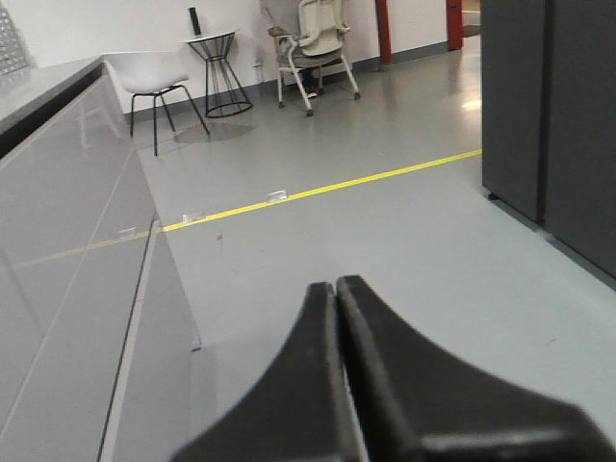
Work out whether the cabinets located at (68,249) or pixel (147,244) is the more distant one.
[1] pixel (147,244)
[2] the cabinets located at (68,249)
[1]

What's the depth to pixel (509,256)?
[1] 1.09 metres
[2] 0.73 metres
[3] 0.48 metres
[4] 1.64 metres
[4]

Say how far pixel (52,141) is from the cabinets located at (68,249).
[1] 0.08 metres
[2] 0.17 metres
[2]

